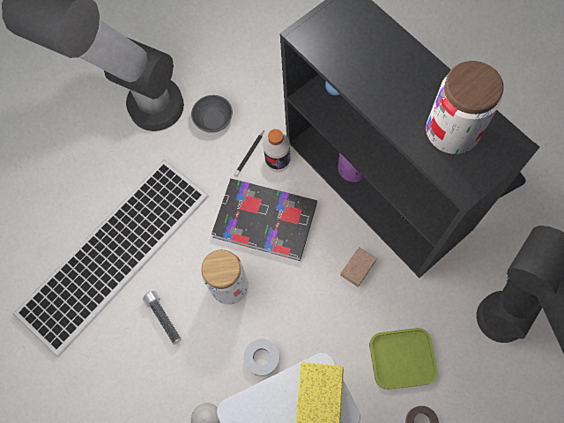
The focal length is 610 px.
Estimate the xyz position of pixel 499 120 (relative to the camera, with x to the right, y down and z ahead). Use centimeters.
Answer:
(32.3, -13.6, 90.7)

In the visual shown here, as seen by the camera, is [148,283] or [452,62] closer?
[148,283]

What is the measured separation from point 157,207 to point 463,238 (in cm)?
62.7

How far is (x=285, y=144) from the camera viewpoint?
122.6cm

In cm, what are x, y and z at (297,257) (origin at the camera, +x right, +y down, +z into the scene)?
(3.1, 9.3, 122.5)

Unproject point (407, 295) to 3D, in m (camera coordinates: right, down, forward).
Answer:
(0.248, 0.166, 1.205)

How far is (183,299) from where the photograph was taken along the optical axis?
1.22 meters

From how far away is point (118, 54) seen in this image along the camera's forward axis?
42.02 inches

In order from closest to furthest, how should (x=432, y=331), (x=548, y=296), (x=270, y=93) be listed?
(x=548, y=296)
(x=432, y=331)
(x=270, y=93)

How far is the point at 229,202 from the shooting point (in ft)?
4.15

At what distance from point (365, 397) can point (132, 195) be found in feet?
2.05

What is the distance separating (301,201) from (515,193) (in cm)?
44.7

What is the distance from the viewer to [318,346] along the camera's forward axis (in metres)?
1.18

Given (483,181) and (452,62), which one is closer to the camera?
(483,181)

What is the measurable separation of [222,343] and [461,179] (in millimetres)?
571

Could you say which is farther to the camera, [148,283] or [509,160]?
[148,283]

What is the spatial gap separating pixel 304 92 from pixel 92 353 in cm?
64.9

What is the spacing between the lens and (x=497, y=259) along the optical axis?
1.22 m

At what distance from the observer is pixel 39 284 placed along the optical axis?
4.071ft

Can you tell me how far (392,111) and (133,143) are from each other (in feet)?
2.14

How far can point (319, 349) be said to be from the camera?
46.26 inches

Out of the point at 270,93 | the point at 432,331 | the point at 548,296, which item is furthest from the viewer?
the point at 270,93

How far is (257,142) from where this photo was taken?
1.33m
